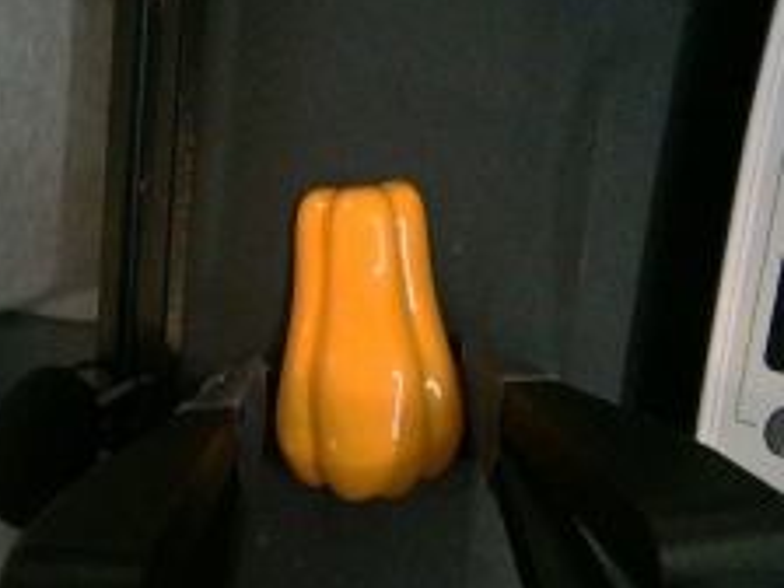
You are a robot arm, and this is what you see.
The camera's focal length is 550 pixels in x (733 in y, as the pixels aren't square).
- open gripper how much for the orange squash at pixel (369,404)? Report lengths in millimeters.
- 40 millimeters
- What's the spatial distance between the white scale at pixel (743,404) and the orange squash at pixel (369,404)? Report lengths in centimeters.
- 9.0 centimeters
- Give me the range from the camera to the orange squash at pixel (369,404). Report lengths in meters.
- 0.134 meters
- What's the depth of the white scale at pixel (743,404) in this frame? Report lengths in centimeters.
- 13.0 centimeters
